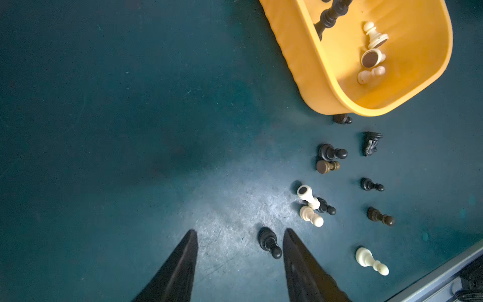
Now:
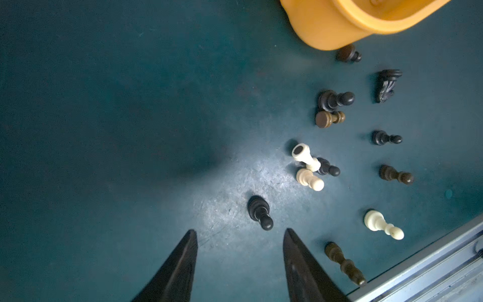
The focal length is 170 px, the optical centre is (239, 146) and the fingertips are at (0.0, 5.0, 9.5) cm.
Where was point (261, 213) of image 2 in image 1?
[271, 243]
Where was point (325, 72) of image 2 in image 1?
[324, 129]
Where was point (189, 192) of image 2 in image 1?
[211, 219]
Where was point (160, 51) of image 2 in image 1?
[201, 105]
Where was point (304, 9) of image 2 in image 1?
[311, 87]
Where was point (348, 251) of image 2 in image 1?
[342, 284]
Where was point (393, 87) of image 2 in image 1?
[376, 145]
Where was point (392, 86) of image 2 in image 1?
[375, 145]
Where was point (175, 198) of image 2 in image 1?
[199, 224]
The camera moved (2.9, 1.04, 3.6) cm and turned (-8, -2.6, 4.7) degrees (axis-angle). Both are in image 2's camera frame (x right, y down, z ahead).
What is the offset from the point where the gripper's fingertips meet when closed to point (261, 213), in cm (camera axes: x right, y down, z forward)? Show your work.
In image 1: (271, 243)
Lens distortion: small
Without the rotation = (271, 243) rotated by (8, 2.6, -4.7) degrees = (283, 211)
Parallax in x = 283 - 261 = 22 px
Pixels from centre = 283 - 239 = 44 px
Depth = (focal length × move right - pixels from centre × move ahead) / parallax = (170 × 2.9 - 44 × 3.6) / 22 = (493 - 158.4) / 22 = 334.6 / 22 = 15.2 cm
Right of the camera ≈ 2.0 cm
Down from the camera ≈ 5.6 cm
From the fingertips = (right, down, depth) - fingertips = (2.0, 5.6, 15.2) - (0.0, 5.0, 9.5) = (2.0, 0.6, 5.7) cm
Between the fingers? no
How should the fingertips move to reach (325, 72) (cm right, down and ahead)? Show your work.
In image 1: (324, 129)
Lens distortion: small, but non-square pixels can throw off triangulation
Estimated depth ≈ 16.9 cm
Right of the camera ≈ 8.6 cm
Down from the camera ≈ -7.0 cm
From the fingertips = (right, down, depth) - fingertips = (8.6, -7.0, 16.9) - (0.0, 5.0, 9.5) = (8.6, -12.0, 7.4) cm
Between the fingers? no
